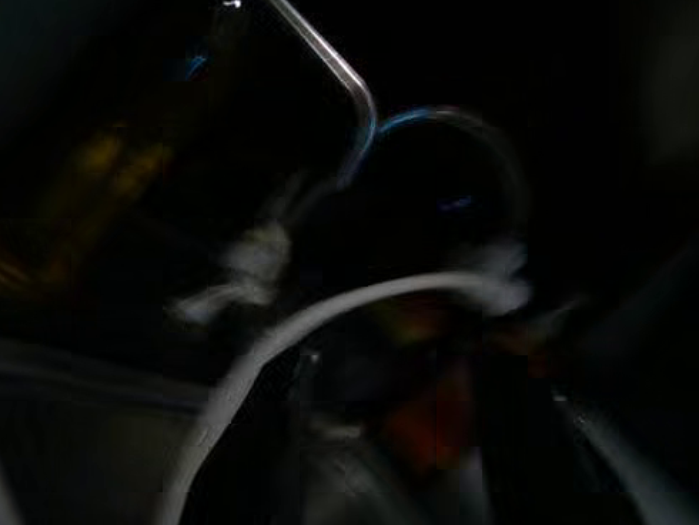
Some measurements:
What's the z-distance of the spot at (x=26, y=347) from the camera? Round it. 34 cm.
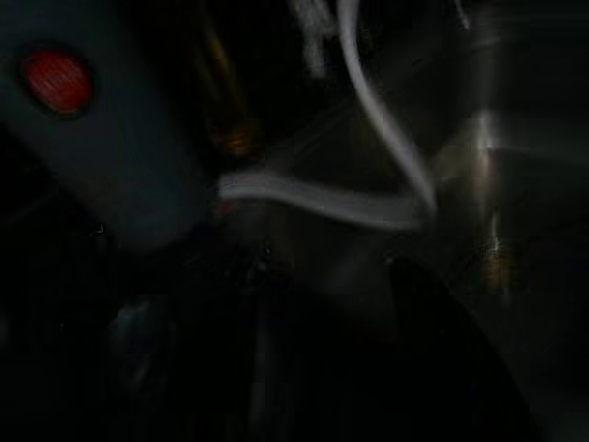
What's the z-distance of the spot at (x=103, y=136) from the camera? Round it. 25 cm.
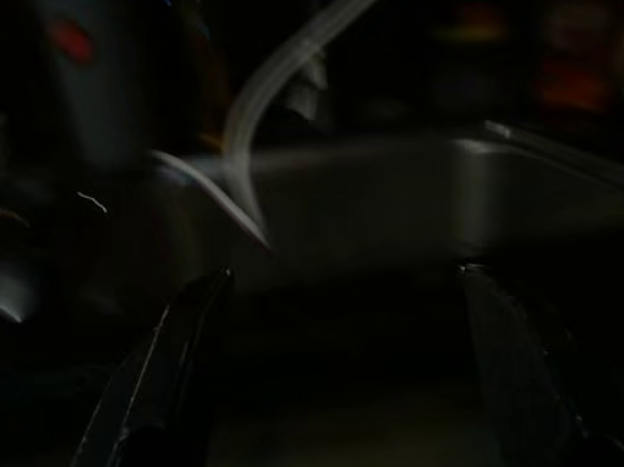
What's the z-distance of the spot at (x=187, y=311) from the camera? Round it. 8 cm.
